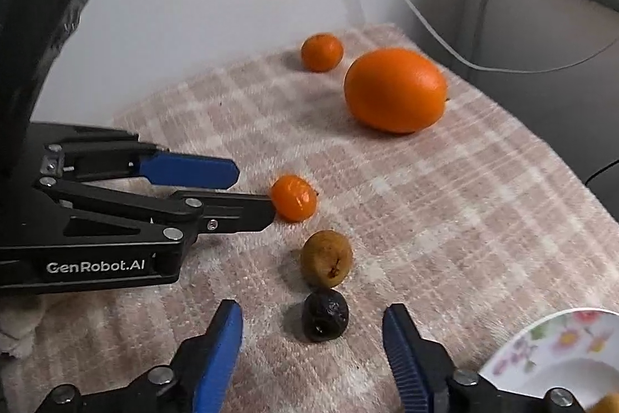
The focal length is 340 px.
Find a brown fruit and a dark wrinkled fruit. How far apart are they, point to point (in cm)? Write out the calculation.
Brown fruit: at (326, 258), depth: about 16.8 cm
Dark wrinkled fruit: at (324, 315), depth: about 15.4 cm
Gap in the image plane: about 2.5 cm
Depth gap = 16.8 - 15.4 = 1.4 cm
Straight-line distance = sqrt(gap in the image plane^2 + depth gap^2) = sqrt(2.5^2 + 1.4^2) = 2.9 cm
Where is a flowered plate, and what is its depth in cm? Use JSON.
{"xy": [579, 334], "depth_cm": 12.7}
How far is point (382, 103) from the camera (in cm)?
22.1
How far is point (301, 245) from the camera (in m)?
0.196
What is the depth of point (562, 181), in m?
0.217
